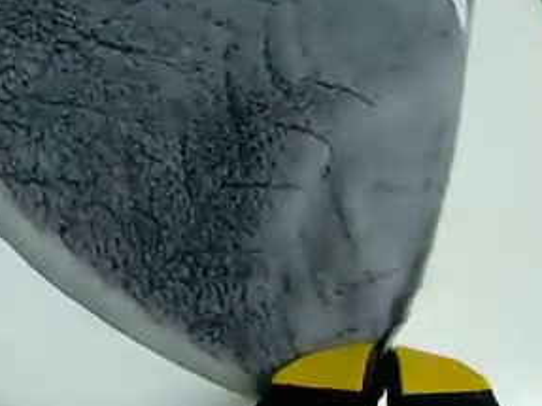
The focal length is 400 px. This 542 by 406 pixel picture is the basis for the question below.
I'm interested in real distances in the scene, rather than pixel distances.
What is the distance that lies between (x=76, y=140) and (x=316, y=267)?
70 millimetres

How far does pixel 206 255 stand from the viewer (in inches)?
3.56

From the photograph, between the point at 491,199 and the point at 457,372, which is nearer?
the point at 457,372

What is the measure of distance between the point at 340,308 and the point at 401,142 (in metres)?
0.069

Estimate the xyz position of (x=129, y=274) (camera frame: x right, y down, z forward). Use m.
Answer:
(-0.030, 0.015, 0.078)

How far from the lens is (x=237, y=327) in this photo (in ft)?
0.303

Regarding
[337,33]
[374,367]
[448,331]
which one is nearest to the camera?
[374,367]

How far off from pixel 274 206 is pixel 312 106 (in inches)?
1.35

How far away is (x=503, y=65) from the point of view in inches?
11.53

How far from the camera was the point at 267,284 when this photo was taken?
0.327 feet

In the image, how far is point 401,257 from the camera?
13.5 cm

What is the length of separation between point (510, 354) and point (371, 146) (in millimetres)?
178

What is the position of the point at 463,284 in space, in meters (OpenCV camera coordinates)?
(0.089, 0.041, 0.171)

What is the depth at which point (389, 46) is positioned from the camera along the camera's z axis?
0.491 feet

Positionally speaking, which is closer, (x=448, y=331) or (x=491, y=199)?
(x=448, y=331)

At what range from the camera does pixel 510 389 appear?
200 mm

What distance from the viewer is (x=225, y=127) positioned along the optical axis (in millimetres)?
97

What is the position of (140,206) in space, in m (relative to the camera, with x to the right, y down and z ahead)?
(-0.028, 0.001, 0.082)

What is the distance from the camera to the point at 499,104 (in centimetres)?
25.9

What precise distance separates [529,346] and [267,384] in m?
0.239

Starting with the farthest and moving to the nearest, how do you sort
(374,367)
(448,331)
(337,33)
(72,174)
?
1. (448,331)
2. (337,33)
3. (374,367)
4. (72,174)

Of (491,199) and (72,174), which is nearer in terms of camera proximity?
(72,174)

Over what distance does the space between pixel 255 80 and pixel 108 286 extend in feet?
0.211
